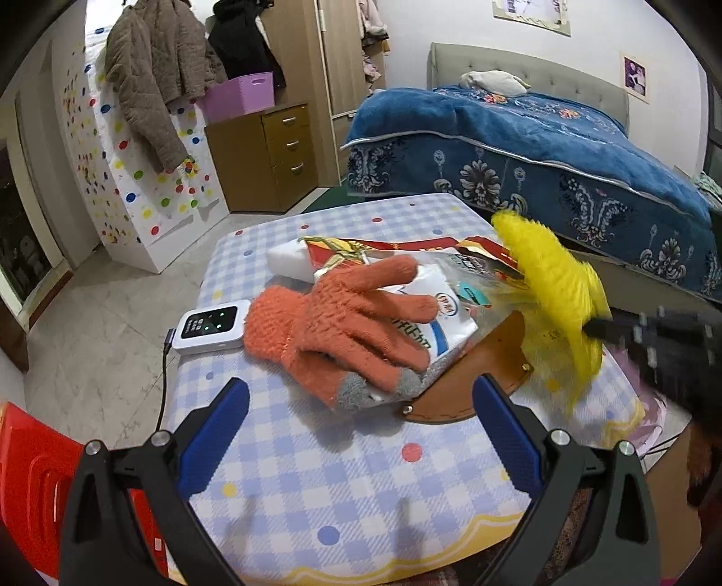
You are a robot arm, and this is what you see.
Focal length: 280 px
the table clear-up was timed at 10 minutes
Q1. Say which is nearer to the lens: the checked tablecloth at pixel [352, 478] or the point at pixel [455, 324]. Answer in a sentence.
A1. The nearer to the camera, of the checked tablecloth at pixel [352, 478] and the point at pixel [455, 324], is the checked tablecloth.

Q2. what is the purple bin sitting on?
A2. a brown cabinet with drawers

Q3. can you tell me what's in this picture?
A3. a bedroom with a table in front holding a fuzzy orange glove, some packaging, a brown leathery piece and a small white device, while a dark gripper on the right is by a fluffy yellow thing.

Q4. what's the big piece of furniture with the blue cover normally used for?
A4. sleeping on

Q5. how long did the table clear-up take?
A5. 10 minutes

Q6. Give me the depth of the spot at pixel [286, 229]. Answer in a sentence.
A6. By my estimate, the spot at pixel [286, 229] is 42.9 centimetres from the camera.

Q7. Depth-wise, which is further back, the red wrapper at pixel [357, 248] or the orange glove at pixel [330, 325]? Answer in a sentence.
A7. Comparing the red wrapper at pixel [357, 248] with the orange glove at pixel [330, 325], the object at greater depth is the red wrapper.

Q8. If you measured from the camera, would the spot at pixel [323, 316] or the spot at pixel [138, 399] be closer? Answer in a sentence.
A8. Comparing how far the spot at pixel [323, 316] and the spot at pixel [138, 399] are from the camera, the nearer is the spot at pixel [323, 316].

